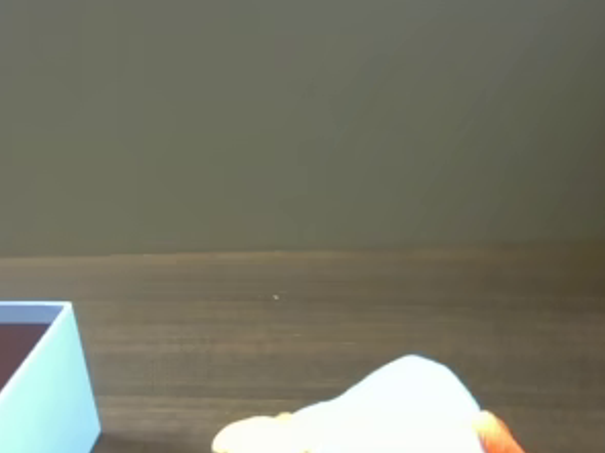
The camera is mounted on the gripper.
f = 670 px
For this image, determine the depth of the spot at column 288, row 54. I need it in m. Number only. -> 0.562
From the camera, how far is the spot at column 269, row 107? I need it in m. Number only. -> 0.581
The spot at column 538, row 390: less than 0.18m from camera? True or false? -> False
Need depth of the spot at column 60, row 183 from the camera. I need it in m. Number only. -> 0.617
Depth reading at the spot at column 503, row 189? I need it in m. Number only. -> 0.604
